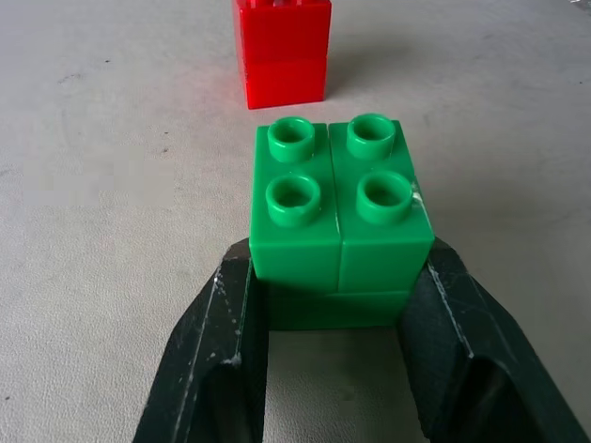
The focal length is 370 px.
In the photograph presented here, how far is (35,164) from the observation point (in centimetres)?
13.0

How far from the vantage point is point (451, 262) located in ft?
0.235

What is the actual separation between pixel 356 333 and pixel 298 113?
9.6 cm

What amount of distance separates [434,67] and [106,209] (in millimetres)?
151

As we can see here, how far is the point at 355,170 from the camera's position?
0.077m

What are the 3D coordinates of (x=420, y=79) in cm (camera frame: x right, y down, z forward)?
(5.5, -6.3, 16.3)

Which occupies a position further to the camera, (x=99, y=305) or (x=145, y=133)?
(x=145, y=133)

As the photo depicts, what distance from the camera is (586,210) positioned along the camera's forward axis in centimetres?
11.4

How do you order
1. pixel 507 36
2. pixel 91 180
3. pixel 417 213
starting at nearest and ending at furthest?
pixel 417 213, pixel 91 180, pixel 507 36

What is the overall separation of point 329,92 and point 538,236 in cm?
9.6

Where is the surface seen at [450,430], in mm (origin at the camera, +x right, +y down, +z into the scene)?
(29, 39, 68)

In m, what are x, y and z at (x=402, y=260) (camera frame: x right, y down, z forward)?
(0.020, 0.007, 0.070)

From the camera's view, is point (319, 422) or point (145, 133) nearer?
point (319, 422)

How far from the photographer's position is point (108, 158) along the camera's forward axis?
0.132m

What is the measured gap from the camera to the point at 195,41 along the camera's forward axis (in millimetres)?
188

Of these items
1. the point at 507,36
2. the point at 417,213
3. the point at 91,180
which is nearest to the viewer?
the point at 417,213

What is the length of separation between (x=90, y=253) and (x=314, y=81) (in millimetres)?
101

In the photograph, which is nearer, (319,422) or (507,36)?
(319,422)

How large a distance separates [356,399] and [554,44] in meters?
0.206

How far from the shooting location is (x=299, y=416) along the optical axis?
3.04 inches

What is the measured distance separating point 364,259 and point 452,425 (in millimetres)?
34

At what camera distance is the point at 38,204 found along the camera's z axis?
0.118 metres

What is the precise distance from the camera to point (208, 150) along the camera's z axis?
0.438 feet
